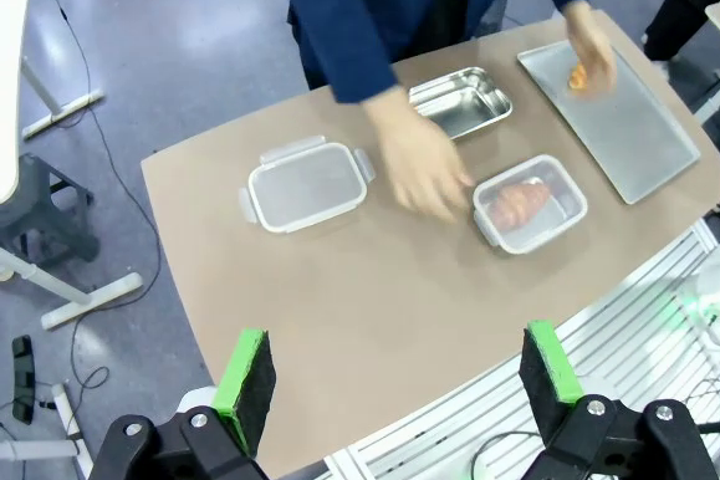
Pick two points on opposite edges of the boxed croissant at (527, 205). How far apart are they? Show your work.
Physical size: about 13.9 cm
Edge pixels: (507, 171), (548, 241)
Size in the image = sqrt((548 - 507)^2 + (241 - 171)^2) = 81 px
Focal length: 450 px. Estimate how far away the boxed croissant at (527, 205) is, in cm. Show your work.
Distance = focal length * physical size / size in the image = 450 * 13.9 / 81 = 77.2 cm
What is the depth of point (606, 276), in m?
0.755
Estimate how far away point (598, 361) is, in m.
0.825
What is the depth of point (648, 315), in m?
0.875
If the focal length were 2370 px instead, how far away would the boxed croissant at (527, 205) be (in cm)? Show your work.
Distance = focal length * physical size / size in the image = 2370 * 13.9 / 81 = 406.7 cm
